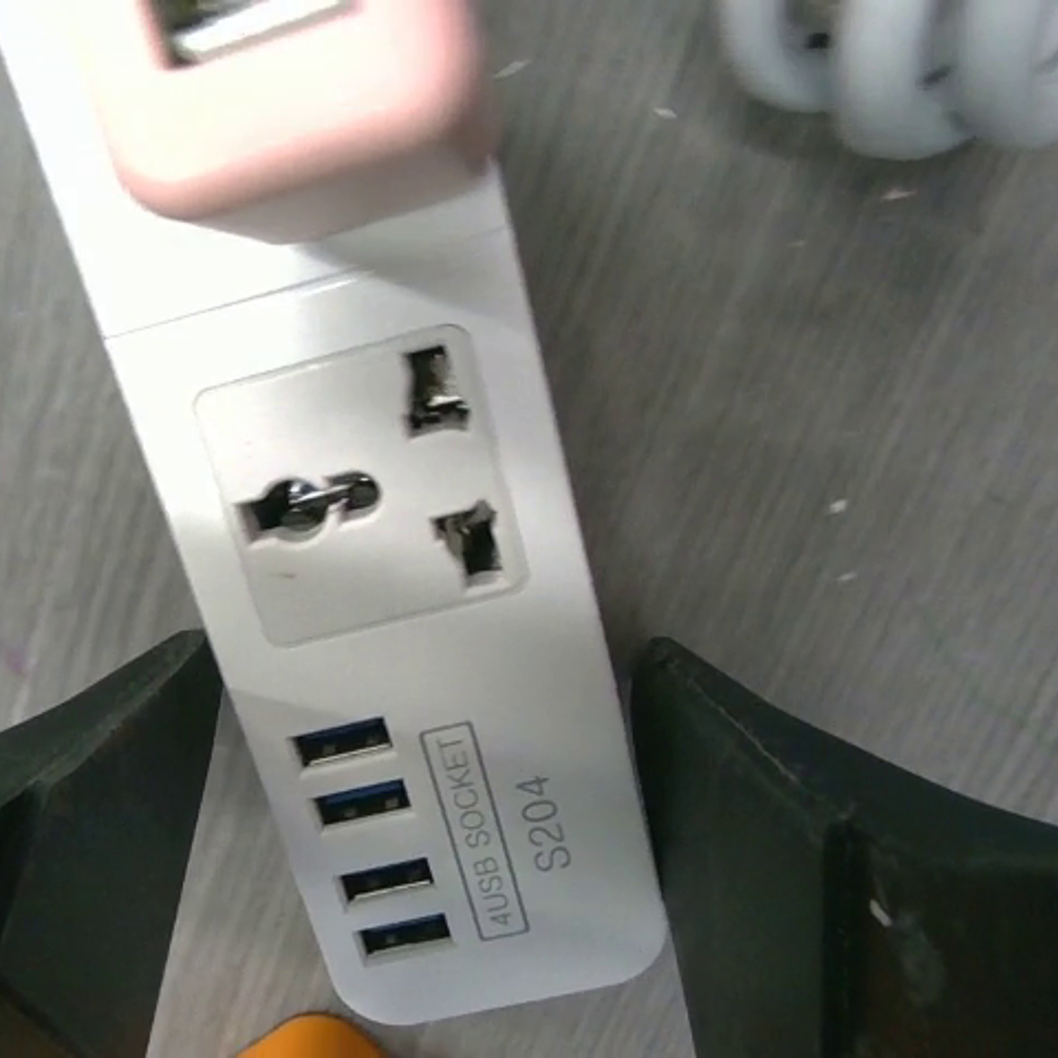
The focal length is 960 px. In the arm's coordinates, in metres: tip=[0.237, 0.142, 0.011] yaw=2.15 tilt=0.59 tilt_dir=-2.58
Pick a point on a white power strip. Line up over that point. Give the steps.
White power strip: at (327, 362)
Spot straight below the gripper: (416, 656)
Offset right in the picture ≈ -0.010 m
Offset up in the picture ≈ 0.048 m
Picture right, in the arm's axes = (cos(yaw), sin(yaw)) = (cos(2.15), sin(2.15)) = (-0.547, 0.837)
Picture up, in the arm's axes = (-sin(yaw), cos(yaw)) = (-0.837, -0.547)
Move = offset right * picture right + offset up * picture up = -0.010 * (-0.547, 0.837) + 0.048 * (-0.837, -0.547) = (-0.035, -0.035) m
New position = tip + move = (0.237, 0.142) + (-0.035, -0.035) = (0.202, 0.107) m
Length of the move = sqrt((-0.035)^2 + (-0.035)^2) = 0.049 m
Lined up to begin with (within 0.02 m)? 0.049 >= 0.02, so no
